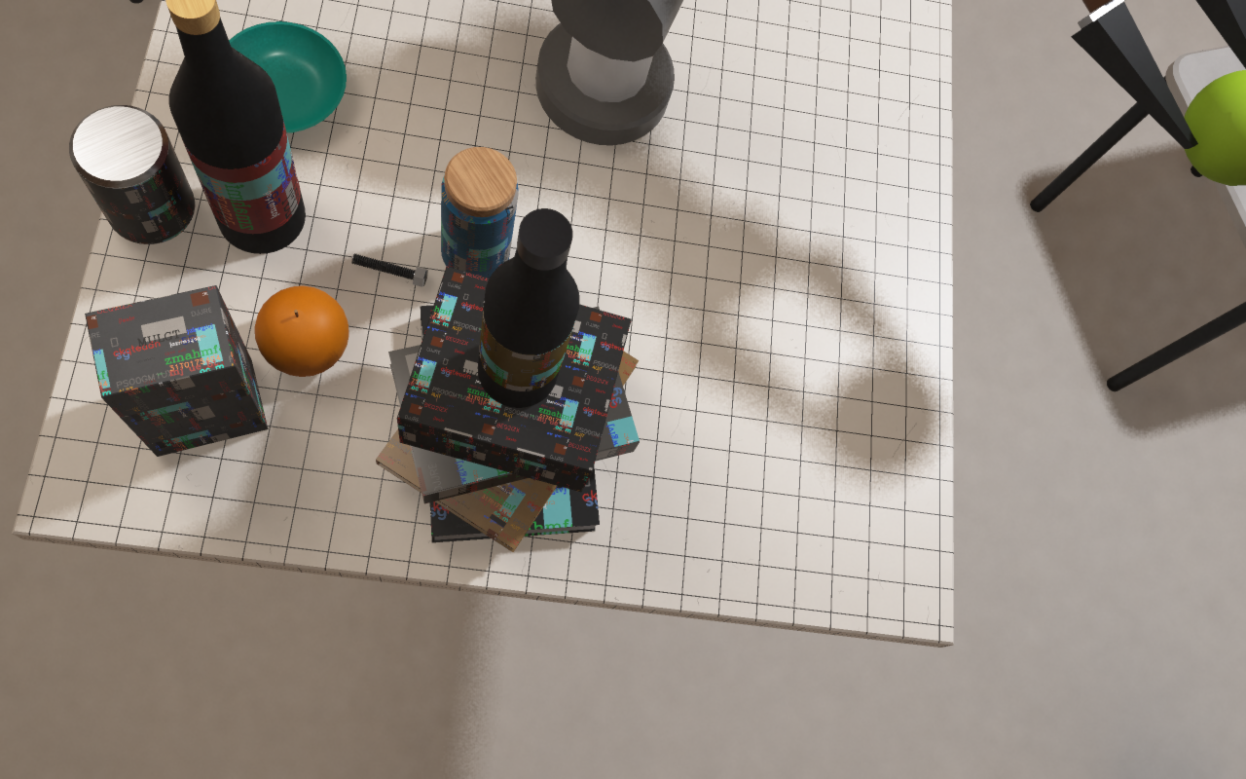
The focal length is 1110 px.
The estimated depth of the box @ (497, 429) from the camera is 81.1 cm.
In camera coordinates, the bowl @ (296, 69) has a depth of 103.3 cm.
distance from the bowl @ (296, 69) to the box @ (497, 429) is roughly 45.0 cm
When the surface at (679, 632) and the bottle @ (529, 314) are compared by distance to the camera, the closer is the bottle @ (529, 314).
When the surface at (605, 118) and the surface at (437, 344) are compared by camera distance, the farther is the surface at (605, 118).
